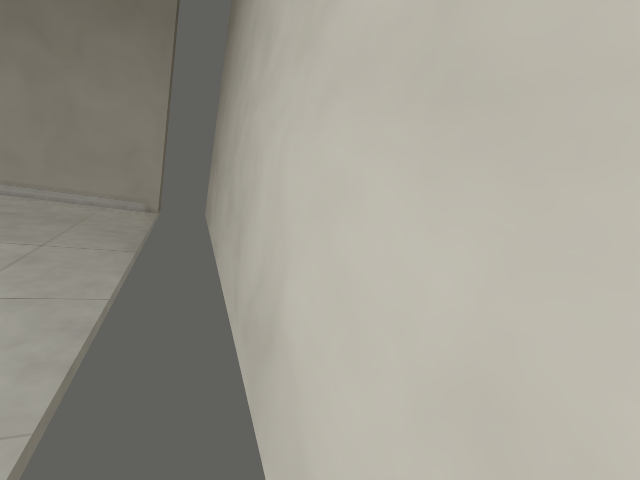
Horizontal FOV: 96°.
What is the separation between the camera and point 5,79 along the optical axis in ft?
6.81

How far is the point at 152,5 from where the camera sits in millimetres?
2286

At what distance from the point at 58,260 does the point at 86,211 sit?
115.6cm

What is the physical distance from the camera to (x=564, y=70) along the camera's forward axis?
172 millimetres

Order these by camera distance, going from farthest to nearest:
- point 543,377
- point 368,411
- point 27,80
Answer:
point 27,80
point 368,411
point 543,377

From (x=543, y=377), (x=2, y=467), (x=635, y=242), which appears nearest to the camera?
(x=635, y=242)

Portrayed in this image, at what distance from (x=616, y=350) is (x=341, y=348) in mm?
267

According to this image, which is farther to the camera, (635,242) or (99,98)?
(99,98)

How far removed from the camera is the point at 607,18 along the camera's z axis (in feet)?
0.51

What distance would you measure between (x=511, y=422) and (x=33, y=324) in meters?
1.21

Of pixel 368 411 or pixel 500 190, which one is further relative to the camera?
pixel 368 411

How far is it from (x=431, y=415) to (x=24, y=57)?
3239mm

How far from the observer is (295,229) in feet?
1.83

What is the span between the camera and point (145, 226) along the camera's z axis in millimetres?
2171

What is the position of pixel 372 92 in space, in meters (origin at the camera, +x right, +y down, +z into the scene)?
(0.065, -0.183, 0.360)

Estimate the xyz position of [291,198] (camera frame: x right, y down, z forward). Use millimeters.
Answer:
(-59, -86, 598)

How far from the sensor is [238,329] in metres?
0.95

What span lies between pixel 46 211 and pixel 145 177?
74.2 centimetres

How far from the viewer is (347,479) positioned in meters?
0.33

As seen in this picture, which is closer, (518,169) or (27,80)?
(518,169)

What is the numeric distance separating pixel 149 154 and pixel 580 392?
9.860 ft

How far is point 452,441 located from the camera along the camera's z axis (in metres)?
0.21

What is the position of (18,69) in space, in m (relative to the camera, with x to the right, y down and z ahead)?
(-2.178, -1.232, 2.089)
